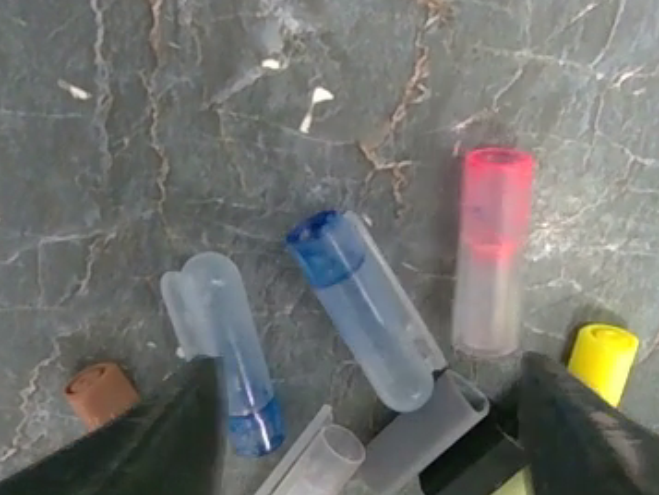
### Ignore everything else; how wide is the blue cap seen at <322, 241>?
0.5 inches

